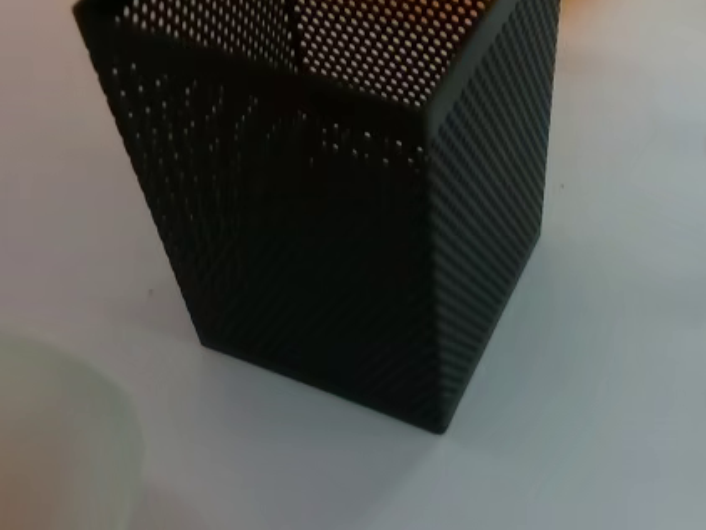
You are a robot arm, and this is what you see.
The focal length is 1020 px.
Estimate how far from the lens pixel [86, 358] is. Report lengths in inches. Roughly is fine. 11 in
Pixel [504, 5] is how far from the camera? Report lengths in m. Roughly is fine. 0.18 m
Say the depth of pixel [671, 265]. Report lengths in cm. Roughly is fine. 28 cm
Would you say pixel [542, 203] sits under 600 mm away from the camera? yes
